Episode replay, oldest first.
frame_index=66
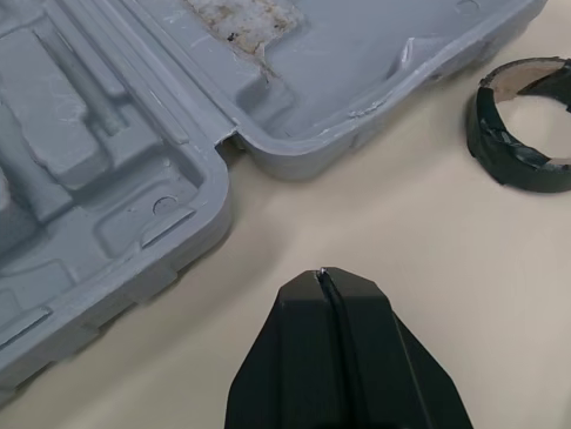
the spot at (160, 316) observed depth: 5.0 inches.
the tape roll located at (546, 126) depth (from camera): 6.3 inches.
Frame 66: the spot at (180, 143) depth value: 5.2 inches.
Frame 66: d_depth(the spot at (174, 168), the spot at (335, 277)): 2.4 inches.
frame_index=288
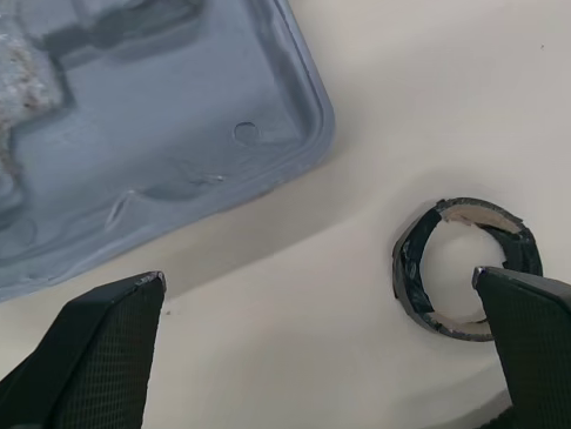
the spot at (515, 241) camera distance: 5.7 inches.
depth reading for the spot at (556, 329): 2.9 inches.
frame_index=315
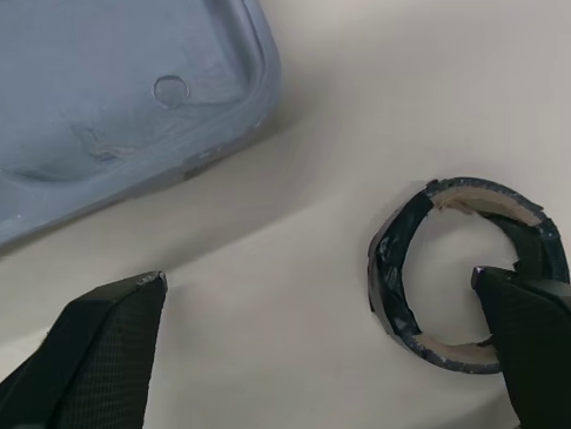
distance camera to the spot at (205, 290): 4.2 inches.
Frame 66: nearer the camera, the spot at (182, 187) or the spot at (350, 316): The spot at (350, 316).
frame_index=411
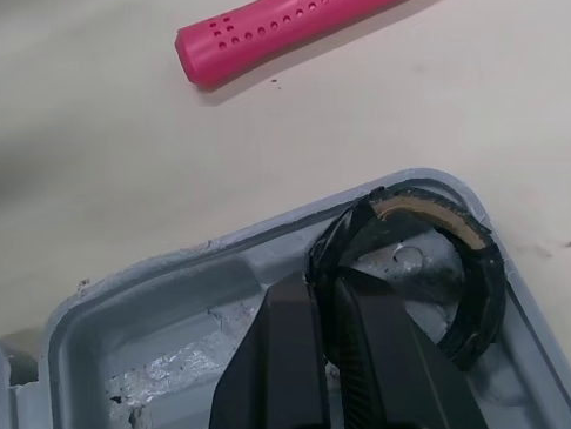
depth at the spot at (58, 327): 4.9 inches.
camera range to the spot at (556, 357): 4.0 inches.
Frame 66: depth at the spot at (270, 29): 6.6 inches.
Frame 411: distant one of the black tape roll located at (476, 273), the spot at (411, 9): The spot at (411, 9).
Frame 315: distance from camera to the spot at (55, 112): 4.3 inches.
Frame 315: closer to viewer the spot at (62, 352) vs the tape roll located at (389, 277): The spot at (62, 352).
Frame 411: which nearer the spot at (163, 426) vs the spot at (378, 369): The spot at (378, 369).
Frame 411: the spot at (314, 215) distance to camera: 4.6 inches.
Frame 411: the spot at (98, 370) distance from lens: 5.2 inches.
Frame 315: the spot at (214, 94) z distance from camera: 4.3 inches.
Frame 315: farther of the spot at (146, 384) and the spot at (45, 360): The spot at (146, 384).
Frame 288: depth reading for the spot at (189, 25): 6.0 inches.
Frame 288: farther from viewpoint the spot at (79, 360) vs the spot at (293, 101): The spot at (293, 101).
